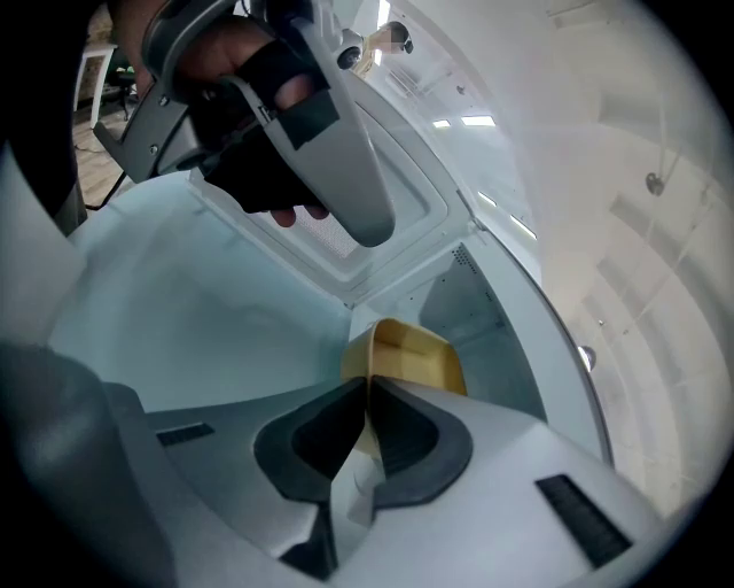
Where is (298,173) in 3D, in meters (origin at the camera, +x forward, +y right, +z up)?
(0.059, -0.029, 0.047)

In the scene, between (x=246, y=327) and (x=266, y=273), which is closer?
(x=246, y=327)

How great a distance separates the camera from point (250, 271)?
0.712 feet

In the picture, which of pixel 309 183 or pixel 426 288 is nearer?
pixel 309 183

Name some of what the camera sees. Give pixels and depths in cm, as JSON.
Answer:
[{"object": "container", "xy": [420, 356], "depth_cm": 19.9}]

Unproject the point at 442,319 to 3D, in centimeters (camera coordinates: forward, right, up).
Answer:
(34.6, 15.2, -6.0)

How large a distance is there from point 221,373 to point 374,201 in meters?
0.22

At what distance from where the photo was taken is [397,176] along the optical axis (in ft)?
0.56

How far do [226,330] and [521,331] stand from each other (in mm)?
286

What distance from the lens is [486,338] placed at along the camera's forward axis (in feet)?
1.11

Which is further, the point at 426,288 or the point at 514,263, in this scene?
the point at 426,288

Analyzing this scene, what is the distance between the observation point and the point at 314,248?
0.25m

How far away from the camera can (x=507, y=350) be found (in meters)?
0.30

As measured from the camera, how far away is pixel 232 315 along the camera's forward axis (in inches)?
7.00

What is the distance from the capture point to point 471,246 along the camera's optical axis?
0.18 m

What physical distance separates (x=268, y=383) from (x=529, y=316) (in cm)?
26.6

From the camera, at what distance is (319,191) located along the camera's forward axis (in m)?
0.07

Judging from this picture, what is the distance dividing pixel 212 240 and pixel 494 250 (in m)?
0.35
